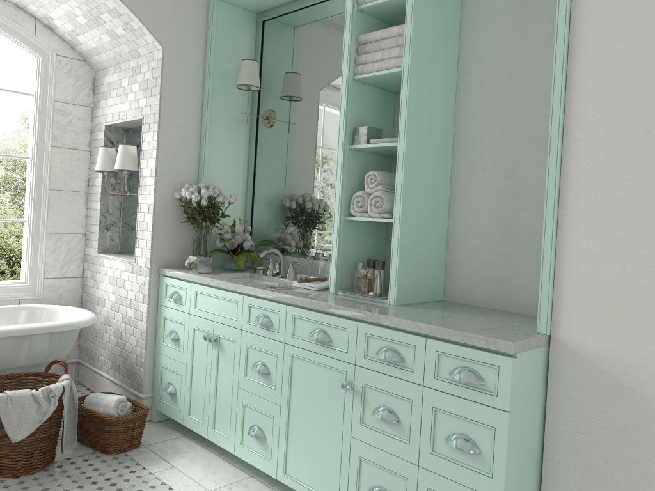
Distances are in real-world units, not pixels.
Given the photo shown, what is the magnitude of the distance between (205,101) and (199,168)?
0.52 m

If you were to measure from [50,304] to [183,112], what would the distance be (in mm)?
2060

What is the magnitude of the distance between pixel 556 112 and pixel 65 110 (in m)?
4.05

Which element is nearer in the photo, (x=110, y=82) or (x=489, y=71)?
(x=489, y=71)

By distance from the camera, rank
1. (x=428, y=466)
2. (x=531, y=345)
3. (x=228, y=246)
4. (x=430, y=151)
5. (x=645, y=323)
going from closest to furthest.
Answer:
(x=645, y=323), (x=531, y=345), (x=428, y=466), (x=430, y=151), (x=228, y=246)

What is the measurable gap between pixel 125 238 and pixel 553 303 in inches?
144

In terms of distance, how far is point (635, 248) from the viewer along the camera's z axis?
2.17 meters

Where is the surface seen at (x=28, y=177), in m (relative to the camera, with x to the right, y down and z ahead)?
(-2.48, -0.37, 4.70)

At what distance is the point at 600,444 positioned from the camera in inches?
87.9

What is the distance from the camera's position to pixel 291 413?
10.2ft

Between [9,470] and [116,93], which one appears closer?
[9,470]

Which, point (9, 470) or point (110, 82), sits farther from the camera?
point (110, 82)

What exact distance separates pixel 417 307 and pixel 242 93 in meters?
2.47

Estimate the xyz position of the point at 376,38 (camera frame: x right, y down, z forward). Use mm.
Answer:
(276, -1037, 3198)

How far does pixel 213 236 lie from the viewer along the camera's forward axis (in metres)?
4.44

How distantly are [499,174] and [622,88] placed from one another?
0.89 meters

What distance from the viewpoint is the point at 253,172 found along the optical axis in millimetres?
4585

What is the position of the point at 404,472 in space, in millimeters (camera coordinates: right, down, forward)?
(344, 1122, 2530)

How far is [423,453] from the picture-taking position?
2462 mm

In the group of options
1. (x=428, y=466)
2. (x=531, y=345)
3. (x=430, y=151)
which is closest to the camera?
(x=531, y=345)

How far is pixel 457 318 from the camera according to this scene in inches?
106

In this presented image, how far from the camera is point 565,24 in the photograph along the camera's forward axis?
2.38 m

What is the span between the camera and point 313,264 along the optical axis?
4038 millimetres
